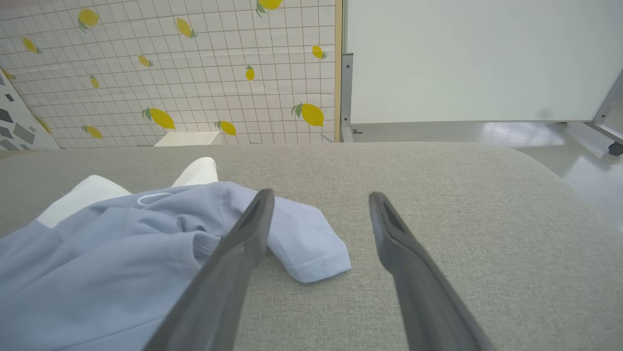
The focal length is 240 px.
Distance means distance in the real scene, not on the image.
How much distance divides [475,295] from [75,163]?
0.595 meters

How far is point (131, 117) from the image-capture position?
938 millimetres

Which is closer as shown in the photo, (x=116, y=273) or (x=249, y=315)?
(x=116, y=273)

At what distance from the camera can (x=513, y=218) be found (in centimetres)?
26.5

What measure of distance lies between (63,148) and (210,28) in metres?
0.945

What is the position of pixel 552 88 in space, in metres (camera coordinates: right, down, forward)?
(1.001, -0.363, 0.953)

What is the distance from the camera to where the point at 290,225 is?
201mm

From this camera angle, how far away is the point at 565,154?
982mm

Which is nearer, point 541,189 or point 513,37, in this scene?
point 541,189

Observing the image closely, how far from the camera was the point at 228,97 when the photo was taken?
0.871 meters

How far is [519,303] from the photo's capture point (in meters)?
0.192

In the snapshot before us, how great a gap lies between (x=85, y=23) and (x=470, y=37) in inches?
52.15

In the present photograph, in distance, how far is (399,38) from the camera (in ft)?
2.869

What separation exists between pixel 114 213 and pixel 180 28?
30.58 inches

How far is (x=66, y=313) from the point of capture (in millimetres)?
147

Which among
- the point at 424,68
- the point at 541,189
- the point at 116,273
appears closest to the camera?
the point at 116,273

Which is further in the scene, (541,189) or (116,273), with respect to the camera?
(541,189)

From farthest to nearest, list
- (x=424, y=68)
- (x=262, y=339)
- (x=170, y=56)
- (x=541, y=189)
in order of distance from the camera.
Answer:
(x=424, y=68), (x=170, y=56), (x=541, y=189), (x=262, y=339)

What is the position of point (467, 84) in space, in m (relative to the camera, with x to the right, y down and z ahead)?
(0.635, -0.373, 0.966)

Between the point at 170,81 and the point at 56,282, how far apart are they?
2.867 feet

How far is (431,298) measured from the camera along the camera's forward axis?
0.061 m

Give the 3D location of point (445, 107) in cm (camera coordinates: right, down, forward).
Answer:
(57.8, -29.4, 103.2)

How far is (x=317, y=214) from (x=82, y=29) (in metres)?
1.054
